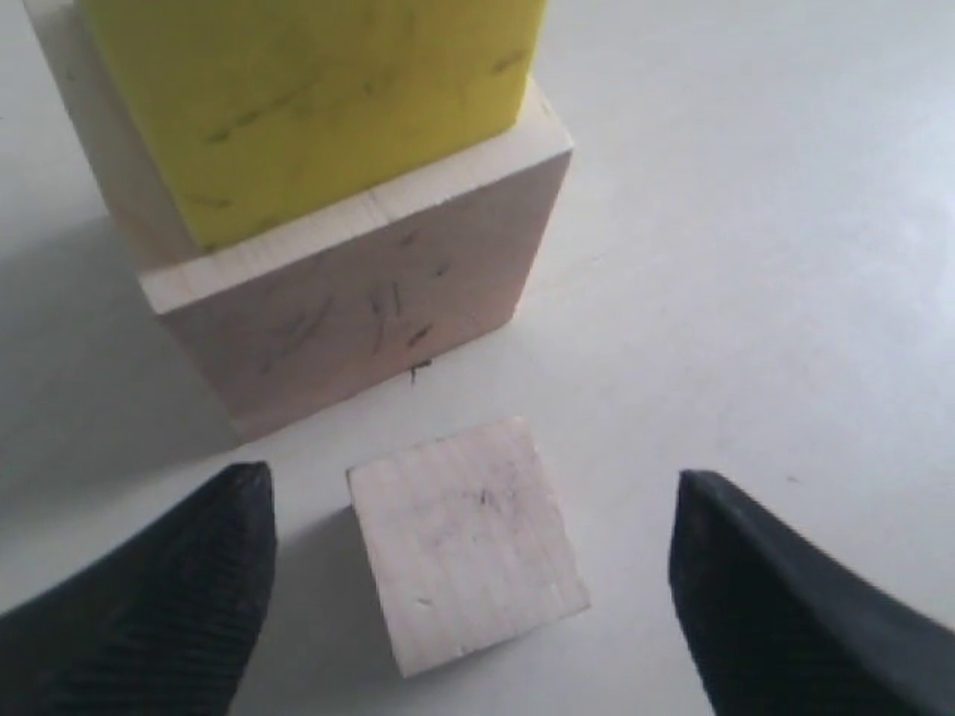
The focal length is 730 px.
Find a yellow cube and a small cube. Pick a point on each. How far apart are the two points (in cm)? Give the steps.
Yellow cube: pixel (276, 108), depth ~ 9.8 cm
Small cube: pixel (469, 548), depth ~ 14.1 cm
Offset across the image ~ 7.6 cm
Depth offset = 14.1 - 9.8 = 4.3 cm
Distance = sqrt(offset across the image**2 + depth offset**2) = sqrt(7.6**2 + 4.3**2) = 8.7 cm
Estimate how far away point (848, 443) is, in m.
0.201
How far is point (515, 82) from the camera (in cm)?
12.1
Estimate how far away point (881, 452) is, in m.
0.201
